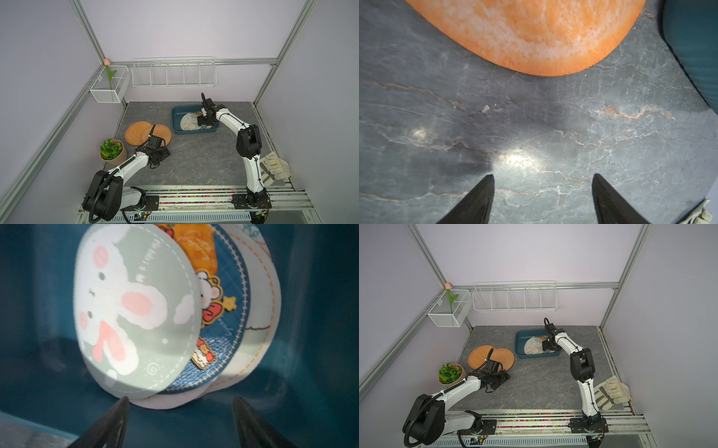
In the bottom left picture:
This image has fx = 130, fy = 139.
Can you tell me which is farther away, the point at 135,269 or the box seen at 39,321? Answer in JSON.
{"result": "box seen at 39,321"}

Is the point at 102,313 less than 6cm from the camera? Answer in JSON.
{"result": false}

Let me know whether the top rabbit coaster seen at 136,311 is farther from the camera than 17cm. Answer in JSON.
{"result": false}

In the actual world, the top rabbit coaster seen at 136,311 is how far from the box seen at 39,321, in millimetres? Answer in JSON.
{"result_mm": 155}

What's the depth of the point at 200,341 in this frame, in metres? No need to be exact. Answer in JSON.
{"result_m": 0.13}

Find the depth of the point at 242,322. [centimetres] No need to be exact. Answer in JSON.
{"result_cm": 13}

